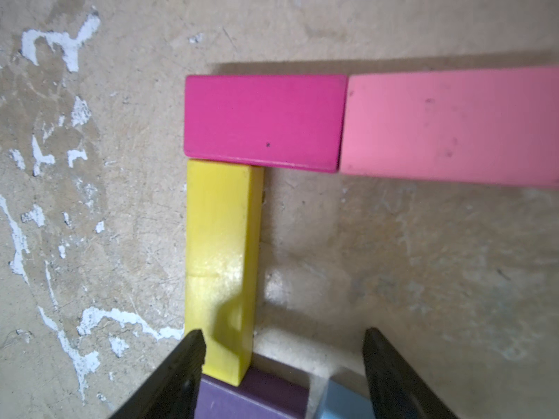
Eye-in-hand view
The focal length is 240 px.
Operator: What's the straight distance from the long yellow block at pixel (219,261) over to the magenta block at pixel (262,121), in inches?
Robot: roughly 2.1 inches
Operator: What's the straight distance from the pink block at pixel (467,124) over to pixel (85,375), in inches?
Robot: roughly 9.5 inches
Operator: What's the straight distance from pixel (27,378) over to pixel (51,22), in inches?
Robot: roughly 9.2 inches
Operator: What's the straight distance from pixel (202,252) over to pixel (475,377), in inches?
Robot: roughly 4.5 inches
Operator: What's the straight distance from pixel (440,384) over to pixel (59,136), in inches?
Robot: roughly 8.6 inches
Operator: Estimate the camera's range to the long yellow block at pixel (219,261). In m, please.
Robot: 0.097 metres from the camera.
